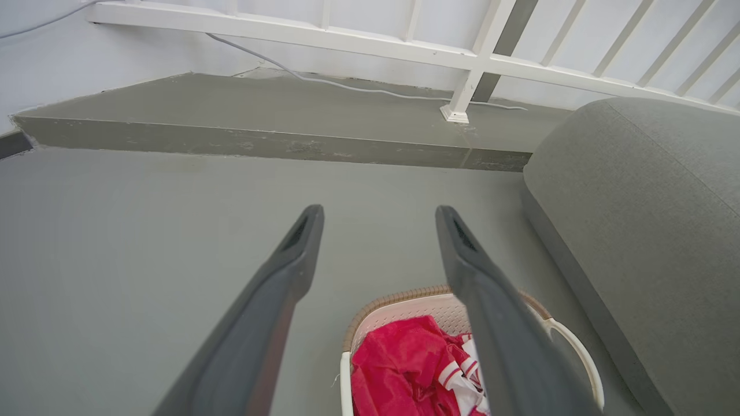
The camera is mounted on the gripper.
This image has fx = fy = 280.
relative depth the raised concrete step seen at x=260, y=138 wrt the basket seen at x=404, y=307: 27.1 cm
which farther the spot at pixel x=559, y=103 vs the spot at pixel x=558, y=371: The spot at pixel x=559, y=103
the white railing seen at x=474, y=58 z-depth: 70.3 cm
the basket seen at x=404, y=307 → the raised concrete step seen at x=260, y=138 length: 48.5 cm
the spot at pixel x=670, y=293 distance from viewpoint: 35.8 cm
